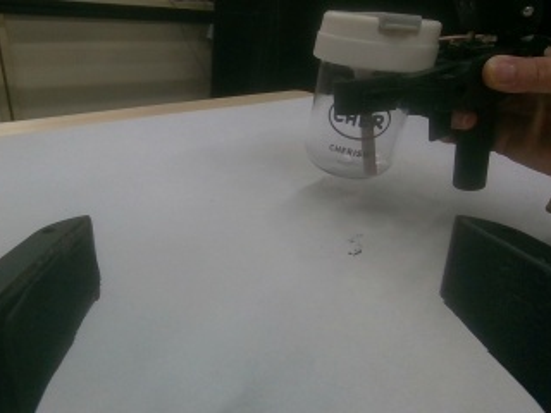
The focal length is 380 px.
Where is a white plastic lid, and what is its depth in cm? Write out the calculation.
Location: (386, 42)
Endpoints: (317, 35), (435, 46)
Size in pixels = sqrt((435 - 317)^2 + (46 - 35)^2) = 119 px
True size: about 7.7 cm
Depth = focal length * true size / size in pixels = 380 * 7.7 / 119 = 24.6 cm
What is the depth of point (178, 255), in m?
0.24
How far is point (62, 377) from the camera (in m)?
0.16
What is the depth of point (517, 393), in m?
0.17
